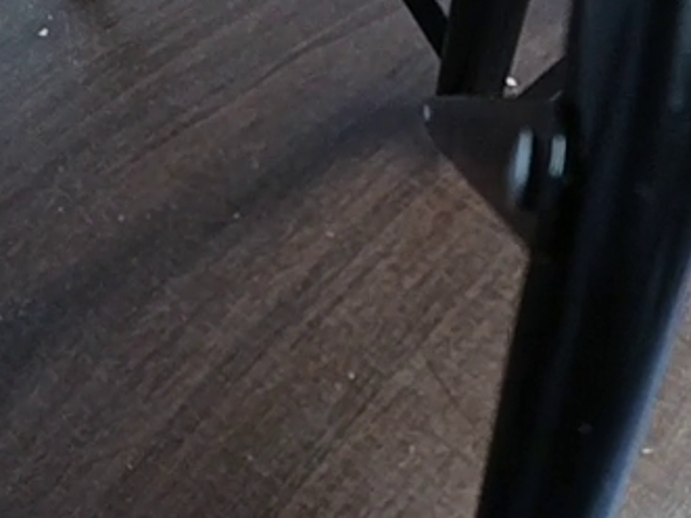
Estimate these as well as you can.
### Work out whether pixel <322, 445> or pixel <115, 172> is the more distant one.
pixel <115, 172>

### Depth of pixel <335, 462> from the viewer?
17.1 centimetres

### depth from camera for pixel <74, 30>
25.4 centimetres

